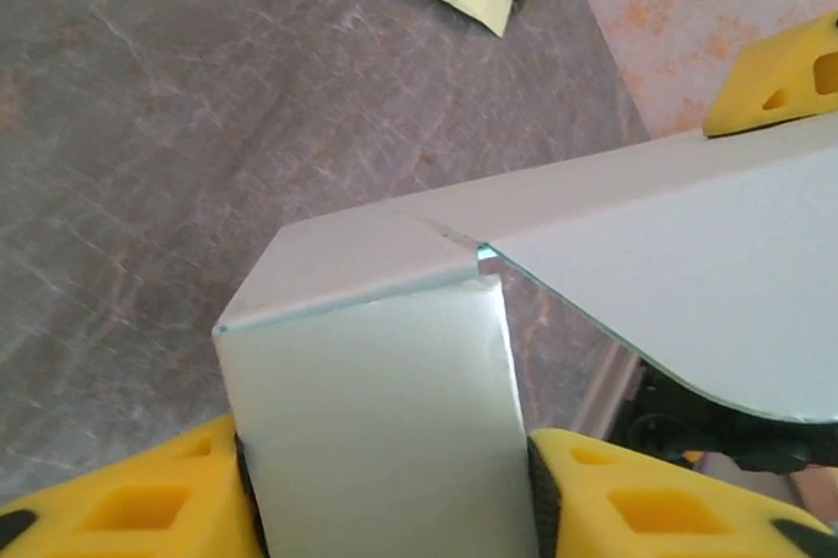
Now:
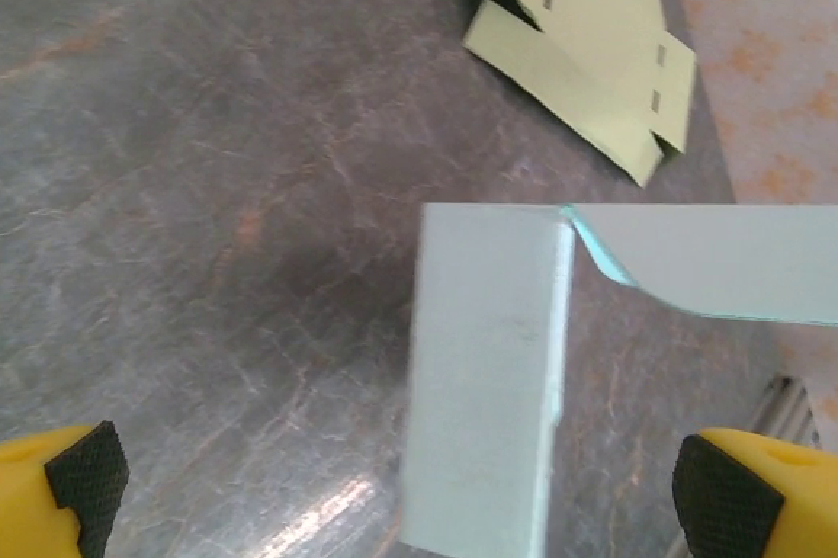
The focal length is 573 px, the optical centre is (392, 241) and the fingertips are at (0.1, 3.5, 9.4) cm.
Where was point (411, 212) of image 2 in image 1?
[225, 74]
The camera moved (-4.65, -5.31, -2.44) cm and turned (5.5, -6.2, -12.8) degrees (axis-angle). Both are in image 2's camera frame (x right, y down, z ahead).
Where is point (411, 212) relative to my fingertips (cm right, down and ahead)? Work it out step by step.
Same point in image 1: (225, 74)
Lens distortion: small
Corrected for the turn = (225, 74) rotated by (-5.5, 6.2, 12.8) degrees = (326, 110)
Disparity in y = 110 - 212 = -102 px
Pixels from centre = 110 - 241 = -131 px
Depth = (focal length · move down - pixels from centre · move ahead) / disparity = (573 · (-5.31) - (-131) · (-2.44)) / (-102) = (-3042.63 - 319.64) / (-102) = -3362.27 / (-102) = 33.0 cm
Right of the camera = (x - centre x) · depth / focal length = (411 - 392) · 33.0 / 573 = 1.1 cm
Down from the camera = (y - centre y) · depth / focal length = (212 - 241) · 33.0 / 573 = -1.7 cm
Offset = (right, down, depth) - fingertips = (1.1, -1.7, 33.0) - (0.1, 3.5, 9.4) = (1.0, -5.2, 23.6) cm
Between the fingers? no
